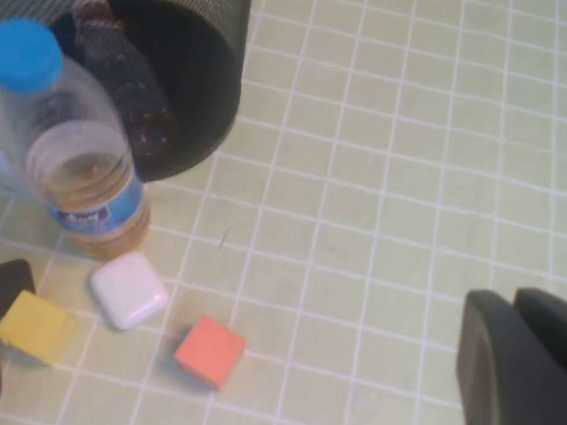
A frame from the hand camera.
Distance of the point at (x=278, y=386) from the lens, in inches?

18.5 in

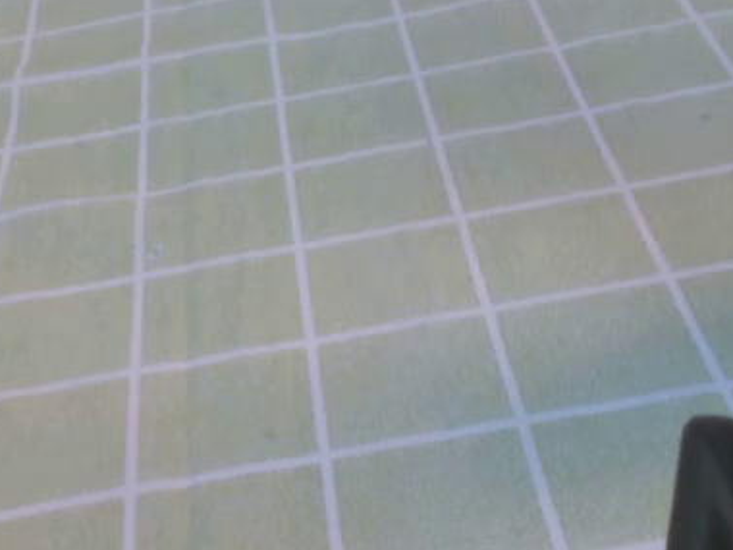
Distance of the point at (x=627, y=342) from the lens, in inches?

11.6 in

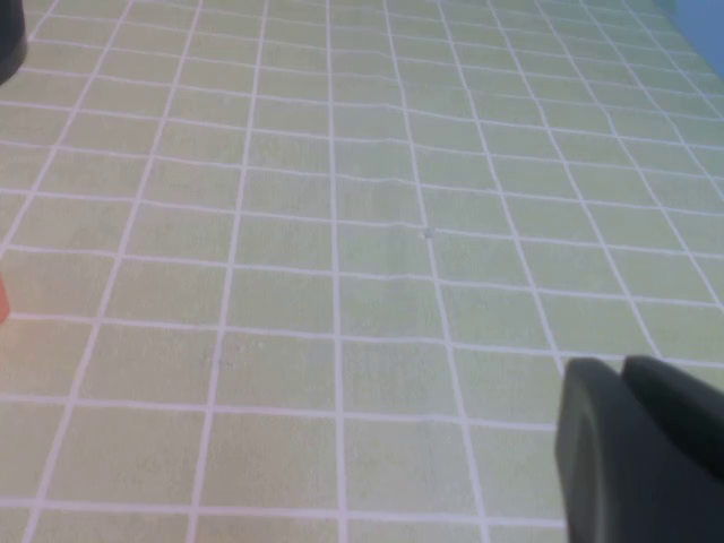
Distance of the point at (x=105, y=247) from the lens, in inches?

14.4 in

